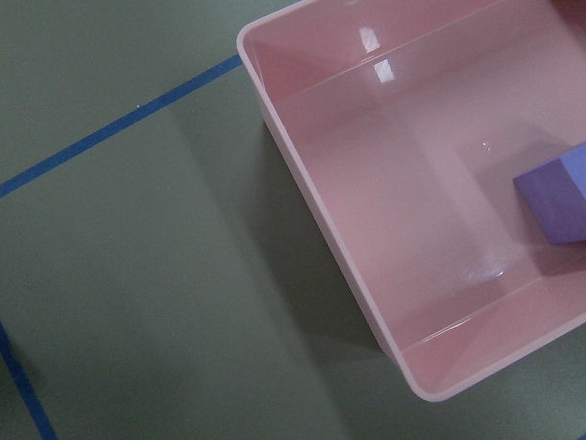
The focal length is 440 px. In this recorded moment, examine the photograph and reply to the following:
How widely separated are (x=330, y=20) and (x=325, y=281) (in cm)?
18.9

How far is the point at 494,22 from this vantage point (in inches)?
15.02

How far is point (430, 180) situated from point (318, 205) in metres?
0.142

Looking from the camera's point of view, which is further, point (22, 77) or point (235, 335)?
point (22, 77)

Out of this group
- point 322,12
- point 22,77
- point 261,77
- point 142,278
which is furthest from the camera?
point 22,77

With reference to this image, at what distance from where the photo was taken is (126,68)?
0.373 m

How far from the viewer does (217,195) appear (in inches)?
14.05

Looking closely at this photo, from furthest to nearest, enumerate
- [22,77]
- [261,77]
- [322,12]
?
[22,77] → [261,77] → [322,12]

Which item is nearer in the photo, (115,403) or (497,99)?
(115,403)

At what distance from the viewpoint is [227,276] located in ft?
1.137

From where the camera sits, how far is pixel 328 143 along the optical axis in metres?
0.363

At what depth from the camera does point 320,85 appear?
1.214ft

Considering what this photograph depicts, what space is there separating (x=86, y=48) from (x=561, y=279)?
423 mm

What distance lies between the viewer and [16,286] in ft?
1.126

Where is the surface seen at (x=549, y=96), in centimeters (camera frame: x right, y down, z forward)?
(21.5, -10.4, 37.2)

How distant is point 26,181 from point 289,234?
0.710ft

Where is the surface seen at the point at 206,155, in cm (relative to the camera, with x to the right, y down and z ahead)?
(-7.1, -5.3, 36.2)

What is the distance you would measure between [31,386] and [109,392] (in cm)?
5.9

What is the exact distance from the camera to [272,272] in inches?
13.69

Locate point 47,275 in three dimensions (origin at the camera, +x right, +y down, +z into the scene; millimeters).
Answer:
(-191, 44, 345)

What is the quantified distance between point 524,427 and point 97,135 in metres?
0.404

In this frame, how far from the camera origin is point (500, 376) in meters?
0.338

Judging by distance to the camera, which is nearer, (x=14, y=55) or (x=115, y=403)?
(x=115, y=403)
